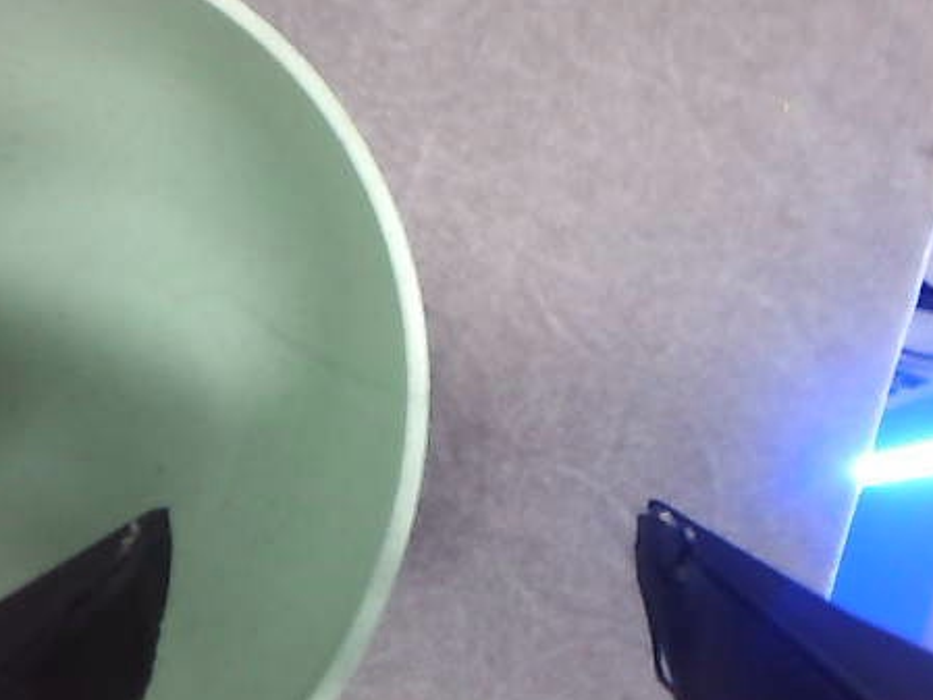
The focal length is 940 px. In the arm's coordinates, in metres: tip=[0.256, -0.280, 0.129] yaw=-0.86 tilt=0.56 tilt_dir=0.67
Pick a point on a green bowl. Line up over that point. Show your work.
Green bowl: pixel (73, 271)
Going straight down, the gripper lands at: (404, 536)
Gap right in the picture ≈ -0.073 m
Gap up in the picture ≈ 0.059 m
Picture right, in the arm's axes = (cos(yaw), sin(yaw)) = (cos(-0.86), sin(-0.86)) = (0.652, -0.758)
Picture up, in the arm's axes = (-sin(yaw), cos(yaw)) = (0.758, 0.652)
Move = gap right · picture right + gap up · picture up = -0.073 · (0.652, -0.758) + 0.059 · (0.758, 0.652) = (-0.003, 0.094) m
Goal = tip + move = (0.256, -0.280) + (-0.003, 0.094) = (0.253, -0.186) m
Length of the move = √((-0.003)² + 0.094²) = 0.094 m
Already lined up (within 0.02 m)? 0.094 ≥ 0.02, so no
